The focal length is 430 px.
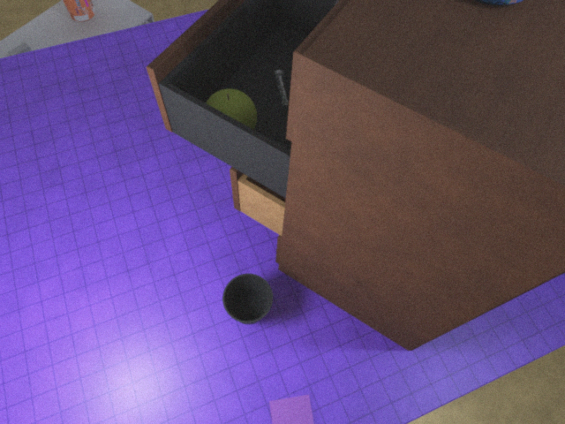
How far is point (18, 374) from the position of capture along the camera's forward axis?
0.726 meters

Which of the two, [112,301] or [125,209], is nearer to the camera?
[112,301]

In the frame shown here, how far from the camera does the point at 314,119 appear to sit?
40.7 cm

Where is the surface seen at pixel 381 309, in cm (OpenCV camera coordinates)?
(15.9, 15.6, 68.8)

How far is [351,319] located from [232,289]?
0.747 feet

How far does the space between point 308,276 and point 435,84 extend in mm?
475

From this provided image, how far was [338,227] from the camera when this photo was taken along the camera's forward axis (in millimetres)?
551

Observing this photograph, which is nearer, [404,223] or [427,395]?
[404,223]

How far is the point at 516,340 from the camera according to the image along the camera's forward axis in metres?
0.789

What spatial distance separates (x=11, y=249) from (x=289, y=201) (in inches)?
23.32

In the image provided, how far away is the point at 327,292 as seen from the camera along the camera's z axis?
0.771 m

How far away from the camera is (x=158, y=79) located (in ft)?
1.767

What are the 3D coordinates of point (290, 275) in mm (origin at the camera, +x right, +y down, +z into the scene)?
(14, 120, 815)

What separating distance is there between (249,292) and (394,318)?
26.6 centimetres

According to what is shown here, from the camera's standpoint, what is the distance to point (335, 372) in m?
0.750

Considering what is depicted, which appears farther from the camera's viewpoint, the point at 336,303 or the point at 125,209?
the point at 125,209

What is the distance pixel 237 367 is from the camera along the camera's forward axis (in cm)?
74.6
